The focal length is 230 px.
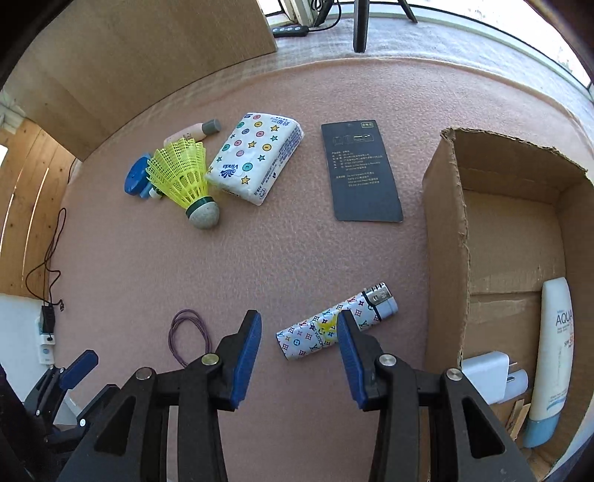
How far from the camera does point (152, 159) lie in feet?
0.496

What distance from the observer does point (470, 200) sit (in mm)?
133

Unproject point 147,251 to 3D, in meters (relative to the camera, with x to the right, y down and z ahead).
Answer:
(-0.161, -0.006, 0.208)

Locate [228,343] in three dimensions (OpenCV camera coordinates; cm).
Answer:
(-2.9, 3.6, 8.8)

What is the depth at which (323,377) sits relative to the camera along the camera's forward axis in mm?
145

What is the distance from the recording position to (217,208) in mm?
178

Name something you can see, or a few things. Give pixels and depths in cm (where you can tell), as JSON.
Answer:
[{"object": "white charger", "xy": [486, 375]}, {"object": "patterned lighter", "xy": [316, 334], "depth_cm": 14.3}, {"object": "sunscreen tube", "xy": [553, 352]}, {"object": "open cardboard box", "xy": [446, 223], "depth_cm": 10.0}]

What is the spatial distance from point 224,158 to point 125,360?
252 millimetres

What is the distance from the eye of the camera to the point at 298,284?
0.530 ft

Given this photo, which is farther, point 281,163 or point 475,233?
point 281,163

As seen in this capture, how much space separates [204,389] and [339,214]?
5.47 inches

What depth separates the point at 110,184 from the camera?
26.6cm

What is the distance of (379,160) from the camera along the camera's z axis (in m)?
0.161

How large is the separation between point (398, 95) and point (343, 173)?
11.4cm

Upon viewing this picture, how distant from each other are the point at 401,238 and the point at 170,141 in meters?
0.254

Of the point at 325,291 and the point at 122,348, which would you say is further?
the point at 122,348

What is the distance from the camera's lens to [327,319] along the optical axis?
144mm

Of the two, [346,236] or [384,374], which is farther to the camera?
[346,236]
